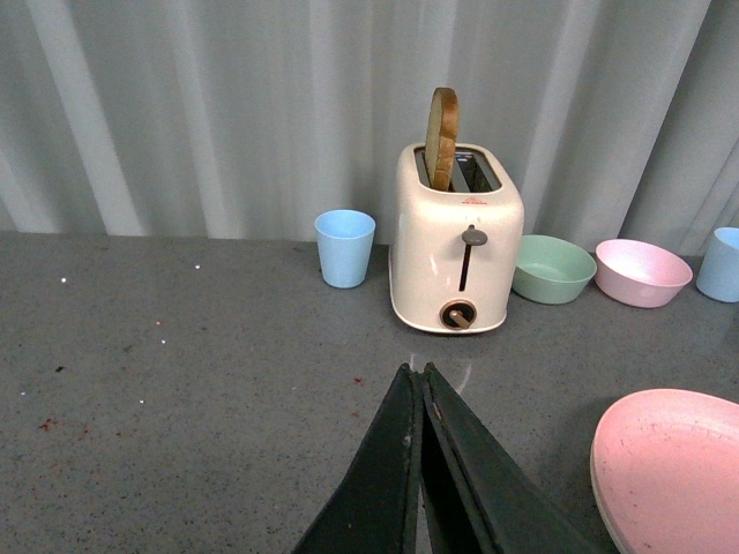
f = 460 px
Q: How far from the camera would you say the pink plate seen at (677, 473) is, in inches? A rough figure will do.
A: 15 inches
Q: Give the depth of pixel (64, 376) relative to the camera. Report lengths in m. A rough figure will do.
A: 0.47 metres
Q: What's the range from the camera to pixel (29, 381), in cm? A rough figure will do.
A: 46 centimetres
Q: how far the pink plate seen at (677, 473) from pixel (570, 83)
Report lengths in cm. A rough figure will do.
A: 46 centimetres
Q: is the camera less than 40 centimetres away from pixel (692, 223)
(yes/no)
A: No
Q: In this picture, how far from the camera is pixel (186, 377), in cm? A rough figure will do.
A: 48 centimetres
